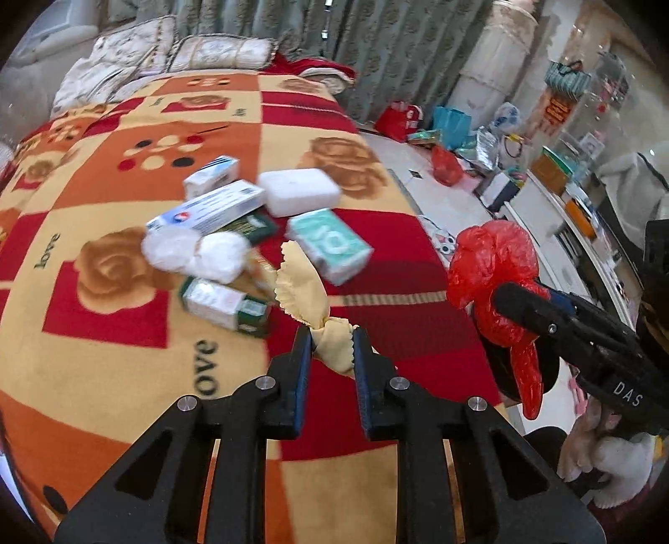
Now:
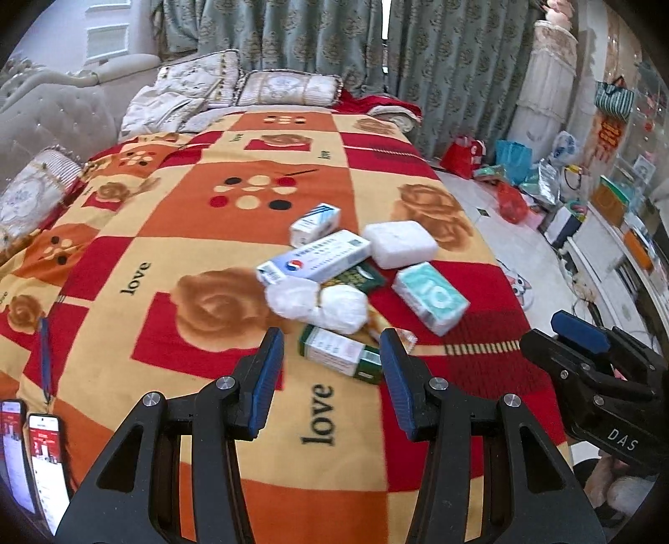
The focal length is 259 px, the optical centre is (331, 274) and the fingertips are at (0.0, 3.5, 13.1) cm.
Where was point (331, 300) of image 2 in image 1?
[208, 248]
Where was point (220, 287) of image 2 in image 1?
[117, 248]
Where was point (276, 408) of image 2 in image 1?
[160, 368]
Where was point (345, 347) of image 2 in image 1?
[223, 297]
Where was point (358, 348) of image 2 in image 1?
[238, 298]
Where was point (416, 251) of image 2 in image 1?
[313, 197]
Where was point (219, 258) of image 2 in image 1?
[120, 221]
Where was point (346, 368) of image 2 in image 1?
[227, 321]
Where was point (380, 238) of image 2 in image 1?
[273, 185]
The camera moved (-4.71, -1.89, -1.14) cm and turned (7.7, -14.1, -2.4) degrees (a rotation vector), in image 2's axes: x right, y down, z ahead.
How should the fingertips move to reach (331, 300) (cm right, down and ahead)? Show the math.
Match in image 1: (208, 248)
Lens distortion: too large to triangulate
Depth by eye: about 21.0 cm
Right of the camera = (x - centre x) * depth / focal length = (331 - 331) * 21.0 / 259 = 0.0 cm
Down from the camera = (y - centre y) * depth / focal length = (300 - 274) * 21.0 / 259 = 2.1 cm
Offset = (right, down, depth) - fingertips = (0.0, 2.1, 21.0) - (0.0, 3.5, 13.1) = (0.0, -1.4, 7.9) cm
Between the fingers? no
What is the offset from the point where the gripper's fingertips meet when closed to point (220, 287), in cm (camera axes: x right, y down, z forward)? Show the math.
Match in image 1: (117, 248)
Lens distortion: too large to triangulate
Depth by eye: about 26.0 cm
Right of the camera: about -11.8 cm
Down from the camera: about 1.4 cm
Offset = (right, down, depth) - fingertips = (-11.8, 1.4, 26.0) - (0.0, 3.5, 13.1) = (-11.8, -2.1, 12.9) cm
Between the fingers? no
